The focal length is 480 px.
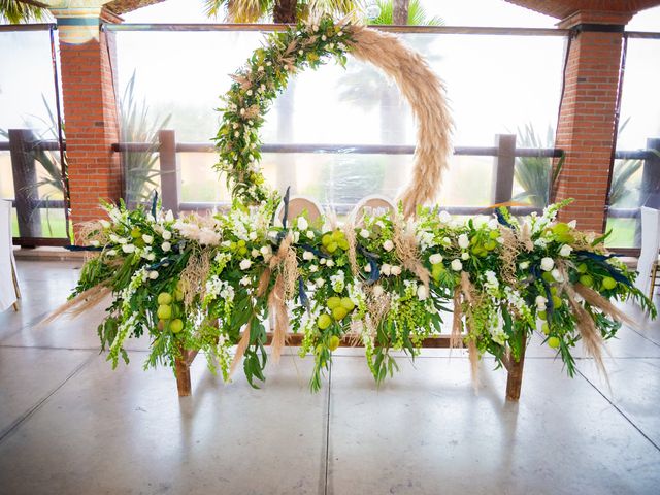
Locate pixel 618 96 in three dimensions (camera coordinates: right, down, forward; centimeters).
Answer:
(318, -167, 530)

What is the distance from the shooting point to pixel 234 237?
1.88 m

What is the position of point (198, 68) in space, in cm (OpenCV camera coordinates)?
(-152, -207, 557)

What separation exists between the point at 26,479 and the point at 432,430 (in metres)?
1.69

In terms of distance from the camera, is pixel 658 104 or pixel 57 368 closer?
pixel 57 368

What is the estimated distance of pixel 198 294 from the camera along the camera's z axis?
73.0 inches

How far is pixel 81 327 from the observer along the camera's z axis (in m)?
3.46

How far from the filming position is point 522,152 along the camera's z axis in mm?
5520

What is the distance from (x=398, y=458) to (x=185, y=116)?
4.86 meters

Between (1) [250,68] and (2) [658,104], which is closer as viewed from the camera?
(1) [250,68]

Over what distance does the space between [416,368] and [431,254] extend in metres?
1.18

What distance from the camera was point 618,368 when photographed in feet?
9.39

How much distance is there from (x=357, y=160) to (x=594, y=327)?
13.8 feet

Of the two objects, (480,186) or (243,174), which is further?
(480,186)

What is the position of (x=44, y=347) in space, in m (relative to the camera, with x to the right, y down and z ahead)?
(-1.85, 0.65, 3.12)

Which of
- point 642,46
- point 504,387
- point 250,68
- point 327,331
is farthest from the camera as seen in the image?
point 642,46

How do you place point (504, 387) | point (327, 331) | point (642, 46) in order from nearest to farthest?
point (327, 331) → point (504, 387) → point (642, 46)

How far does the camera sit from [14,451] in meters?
2.04

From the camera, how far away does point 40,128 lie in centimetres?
550

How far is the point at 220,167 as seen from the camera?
4090 millimetres

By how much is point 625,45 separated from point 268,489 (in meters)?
5.68

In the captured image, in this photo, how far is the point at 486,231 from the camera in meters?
1.83

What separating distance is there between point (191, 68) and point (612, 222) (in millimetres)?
5218
